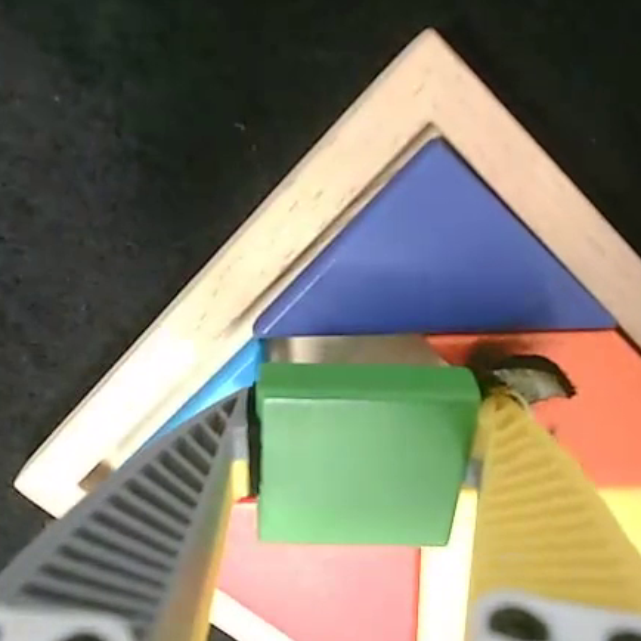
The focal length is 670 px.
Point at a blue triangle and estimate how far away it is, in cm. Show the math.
Location: (434, 257)
Opposite edges: (431, 142), (435, 331)
Apparent size = √((435 - 431)² + (331 - 142)²) = 189 px
Real size ≈ 3.3 cm
Depth = focal length × real size / apparent size = 670 × 3.3 / 189 = 11.7 cm
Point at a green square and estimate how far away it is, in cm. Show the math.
Location: (365, 442)
Opposite edges: (262, 452), (467, 456)
Apparent size = √((467 - 262)² + (456 - 452)²) = 205 px
Real size ≈ 3.4 cm
Depth = focal length × real size / apparent size = 670 × 3.4 / 205 = 11.1 cm
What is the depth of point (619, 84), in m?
0.104
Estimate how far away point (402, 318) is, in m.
0.119
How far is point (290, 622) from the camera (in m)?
0.151
